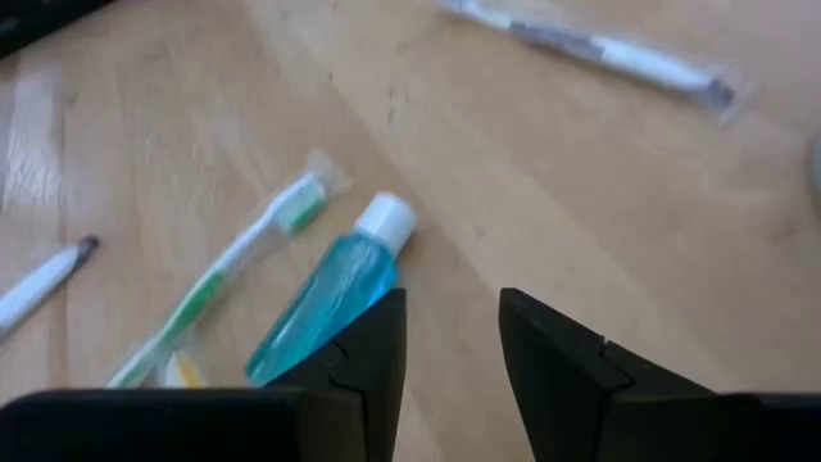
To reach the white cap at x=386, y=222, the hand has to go left.
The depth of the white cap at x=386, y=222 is 17.4 cm.
